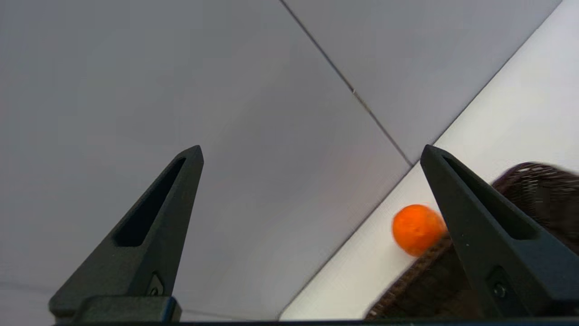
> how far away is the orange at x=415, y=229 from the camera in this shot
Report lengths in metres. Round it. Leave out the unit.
0.41
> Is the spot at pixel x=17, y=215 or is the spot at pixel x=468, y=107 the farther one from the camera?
spot at pixel x=468, y=107
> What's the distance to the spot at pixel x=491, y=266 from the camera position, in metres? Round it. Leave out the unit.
0.08
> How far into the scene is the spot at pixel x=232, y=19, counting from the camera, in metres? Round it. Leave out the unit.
0.30
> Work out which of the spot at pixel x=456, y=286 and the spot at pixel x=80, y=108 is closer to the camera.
spot at pixel x=80, y=108
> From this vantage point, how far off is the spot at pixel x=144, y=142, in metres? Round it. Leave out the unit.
0.32
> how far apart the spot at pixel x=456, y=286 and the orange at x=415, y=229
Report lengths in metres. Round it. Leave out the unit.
0.09
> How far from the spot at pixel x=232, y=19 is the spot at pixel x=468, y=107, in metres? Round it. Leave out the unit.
0.44
